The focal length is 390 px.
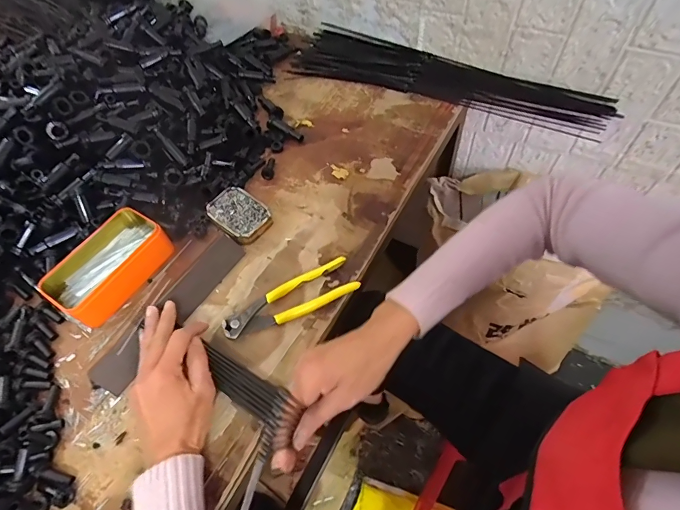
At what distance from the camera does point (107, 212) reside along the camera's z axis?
523 millimetres

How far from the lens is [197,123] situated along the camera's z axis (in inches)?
23.18

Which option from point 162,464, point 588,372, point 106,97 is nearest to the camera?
point 162,464

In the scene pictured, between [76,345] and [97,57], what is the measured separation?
41.8 centimetres

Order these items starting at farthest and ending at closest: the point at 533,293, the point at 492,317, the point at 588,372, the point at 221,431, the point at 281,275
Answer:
1. the point at 588,372
2. the point at 492,317
3. the point at 533,293
4. the point at 281,275
5. the point at 221,431

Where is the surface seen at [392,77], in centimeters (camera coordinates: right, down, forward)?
(8.8, -29.9, 65.3)

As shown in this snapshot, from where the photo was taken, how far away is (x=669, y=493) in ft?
0.69

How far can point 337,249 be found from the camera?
0.51 meters

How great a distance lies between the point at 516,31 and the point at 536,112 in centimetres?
12.1

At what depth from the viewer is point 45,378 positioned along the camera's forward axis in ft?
1.44

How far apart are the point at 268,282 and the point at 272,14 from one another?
56.6 centimetres

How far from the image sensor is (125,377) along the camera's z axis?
42.9 centimetres

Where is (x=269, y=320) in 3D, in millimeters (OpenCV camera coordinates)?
(-83, 77, 459)

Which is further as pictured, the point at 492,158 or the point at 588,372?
the point at 588,372

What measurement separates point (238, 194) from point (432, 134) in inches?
12.03

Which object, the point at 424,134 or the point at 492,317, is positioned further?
the point at 492,317

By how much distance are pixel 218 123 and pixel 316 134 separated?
165 mm

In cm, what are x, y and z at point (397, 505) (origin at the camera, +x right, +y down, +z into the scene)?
(13.9, 60.0, 92.6)

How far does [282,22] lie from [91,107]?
0.40m

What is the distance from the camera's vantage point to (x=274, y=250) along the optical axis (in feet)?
1.69

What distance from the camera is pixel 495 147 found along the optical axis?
29.46 inches

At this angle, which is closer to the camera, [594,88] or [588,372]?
[594,88]

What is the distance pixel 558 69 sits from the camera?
1.909 ft
